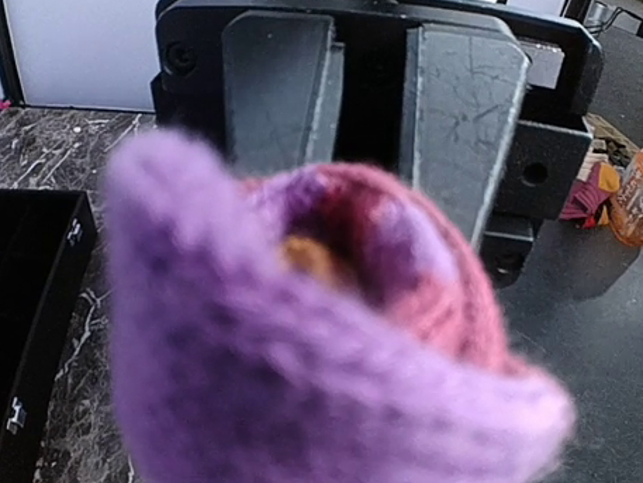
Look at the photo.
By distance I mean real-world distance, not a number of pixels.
Q1. Work out how far point (69, 448) is from point (580, 196).
A1. 29.9 inches

Q2. Point (503, 78) or point (144, 116): which one is farther away from the camera?
A2. point (144, 116)

Q3. What is the range offset of point (69, 133) behind point (69, 448)?
A3. 13.3 inches

